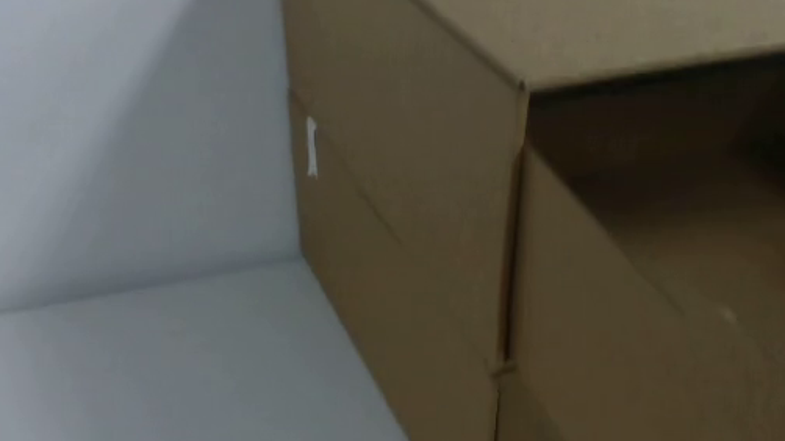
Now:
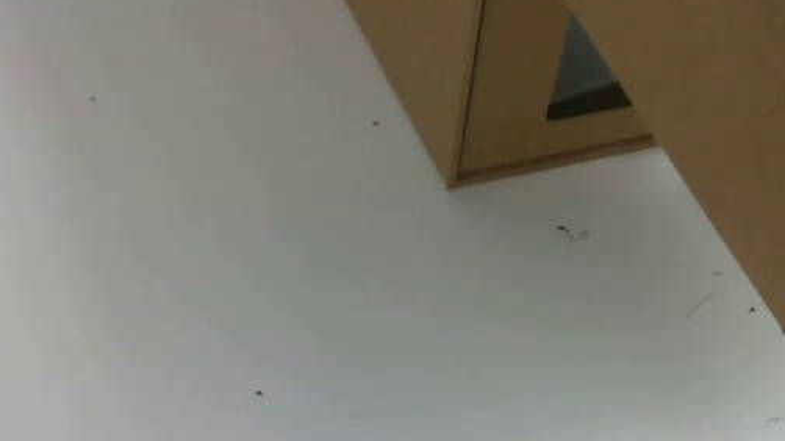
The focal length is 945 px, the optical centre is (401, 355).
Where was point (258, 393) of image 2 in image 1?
out of view
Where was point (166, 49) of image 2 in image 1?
[211, 430]
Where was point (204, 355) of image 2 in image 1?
out of view
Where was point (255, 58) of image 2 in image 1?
[292, 434]
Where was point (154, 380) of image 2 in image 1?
out of view
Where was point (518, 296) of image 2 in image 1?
out of view
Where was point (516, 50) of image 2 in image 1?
out of view
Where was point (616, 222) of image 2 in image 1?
out of view
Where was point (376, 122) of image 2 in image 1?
out of view
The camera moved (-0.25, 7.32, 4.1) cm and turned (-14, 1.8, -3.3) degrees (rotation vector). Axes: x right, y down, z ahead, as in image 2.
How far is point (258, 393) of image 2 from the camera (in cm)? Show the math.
Match in image 1: out of view, so can't triangulate
Depth by eye ≈ 42.4 cm
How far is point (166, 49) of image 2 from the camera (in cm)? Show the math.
Match in image 1: (211, 430)
Lens distortion: small
Corrected for the turn = (211, 430) rotated by (14, -1.8, 3.3) degrees = (180, 185)
Disparity in y = 185 - 49 = 136 px
Pixels from centre = 185 - 355 = -170 px
Depth = (focal length · move down - pixels from centre · move ahead) / disparity = (945 · 7.32 - (-170) · 4.1) / 136 = (6917.4 - (-697)) / 136 = 7614.4 / 136 = 56.0 cm
